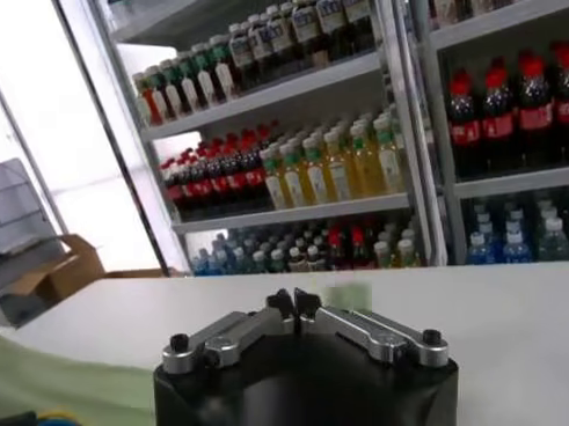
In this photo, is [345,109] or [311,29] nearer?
[311,29]

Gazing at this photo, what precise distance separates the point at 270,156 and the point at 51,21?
1.921 metres

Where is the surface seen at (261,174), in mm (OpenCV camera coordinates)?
(-72, -121, 1202)

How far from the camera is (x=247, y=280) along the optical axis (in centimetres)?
63.3

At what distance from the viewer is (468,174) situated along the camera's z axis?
936 millimetres

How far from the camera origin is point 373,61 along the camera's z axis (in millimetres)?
921

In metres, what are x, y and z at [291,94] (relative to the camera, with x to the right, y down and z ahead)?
(0.019, -0.326, 1.060)

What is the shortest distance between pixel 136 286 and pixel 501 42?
1113 millimetres

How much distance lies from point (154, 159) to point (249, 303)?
6.085 feet

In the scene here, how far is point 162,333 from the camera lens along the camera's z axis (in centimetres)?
55.7

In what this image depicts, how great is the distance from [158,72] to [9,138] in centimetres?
215.4

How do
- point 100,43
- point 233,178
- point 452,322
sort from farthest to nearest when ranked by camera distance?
point 100,43
point 233,178
point 452,322

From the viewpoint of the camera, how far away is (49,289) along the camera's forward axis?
2476mm

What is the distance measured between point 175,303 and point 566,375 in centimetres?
52.9

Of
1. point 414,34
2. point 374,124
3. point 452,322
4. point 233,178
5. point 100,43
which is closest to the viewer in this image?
point 452,322

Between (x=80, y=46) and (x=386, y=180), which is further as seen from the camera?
(x=80, y=46)

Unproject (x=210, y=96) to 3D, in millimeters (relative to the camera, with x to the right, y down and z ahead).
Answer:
(-233, -365, 1210)

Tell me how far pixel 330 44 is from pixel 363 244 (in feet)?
1.817

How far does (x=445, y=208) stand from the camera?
93.1 cm

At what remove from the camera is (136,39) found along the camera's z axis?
1359mm

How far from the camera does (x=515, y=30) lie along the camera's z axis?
1020 millimetres

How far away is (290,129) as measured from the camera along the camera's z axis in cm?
141.6

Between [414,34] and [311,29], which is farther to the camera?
[311,29]
